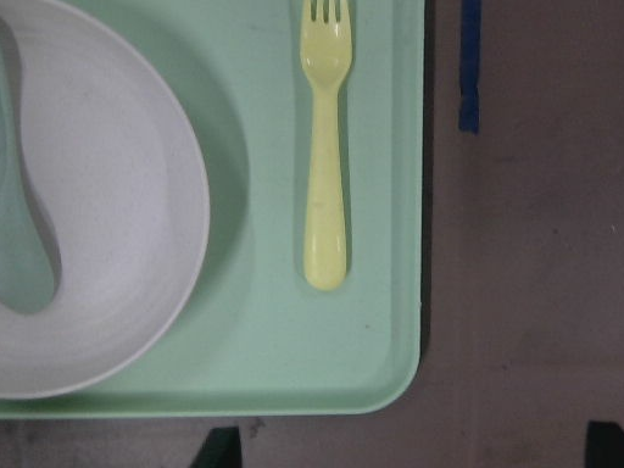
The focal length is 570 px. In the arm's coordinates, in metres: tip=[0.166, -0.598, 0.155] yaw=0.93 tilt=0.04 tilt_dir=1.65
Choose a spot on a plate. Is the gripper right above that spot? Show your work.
Plate: at (115, 170)
Spot straight below the gripper: (385, 320)
Error right in the image ≈ -0.138 m
Error up in the image ≈ 0.084 m
Image right, in the arm's axes = (cos(yaw), sin(yaw)) = (cos(0.93), sin(0.93)) = (0.598, 0.802)
Image up, in the arm's axes = (-sin(yaw), cos(yaw)) = (-0.802, 0.598)
Move = error right × image right + error up × image up = -0.138 × (0.598, 0.802) + 0.084 × (-0.802, 0.598) = (-0.150, -0.060) m
Target = tip + move = (0.166, -0.598) + (-0.150, -0.060) = (0.016, -0.658) m
Distance to move = √((-0.150)² + (-0.060)²) = 0.162 m
Lined up (within 0.02 m)? 0.162 ≥ 0.02, so no
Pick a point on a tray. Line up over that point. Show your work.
Tray: at (261, 344)
Spot straight below the gripper: (385, 320)
Error right in the image ≈ -0.068 m
Error up in the image ≈ -0.011 m
Image right, in the arm's axes = (cos(yaw), sin(yaw)) = (cos(0.93), sin(0.93)) = (0.598, 0.802)
Image up, in the arm's axes = (-sin(yaw), cos(yaw)) = (-0.802, 0.598)
Move = error right × image right + error up × image up = -0.068 × (0.598, 0.802) + (-0.011) × (-0.802, 0.598) = (-0.032, -0.061) m
Target = tip + move = (0.166, -0.598) + (-0.032, -0.061) = (0.134, -0.659) m
Distance to move = √((-0.032)² + (-0.061)²) = 0.069 m
Lined up before moving (within 0.02 m)? 0.069 ≥ 0.02, so no
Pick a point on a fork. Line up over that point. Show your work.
Fork: at (326, 35)
Spot straight below the gripper: (385, 320)
Error right in the image ≈ -0.028 m
Error up in the image ≈ 0.148 m
Image right, in the arm's axes = (cos(yaw), sin(yaw)) = (cos(0.93), sin(0.93)) = (0.598, 0.802)
Image up, in the arm's axes = (-sin(yaw), cos(yaw)) = (-0.802, 0.598)
Move = error right × image right + error up × image up = -0.028 × (0.598, 0.802) + 0.148 × (-0.802, 0.598) = (-0.135, 0.066) m
Target = tip + move = (0.166, -0.598) + (-0.135, 0.066) = (0.031, -0.532) m
Distance to move = √((-0.135)² + 0.066²) = 0.150 m
Lined up before moving (within 0.02 m)? 0.150 ≥ 0.02, so no
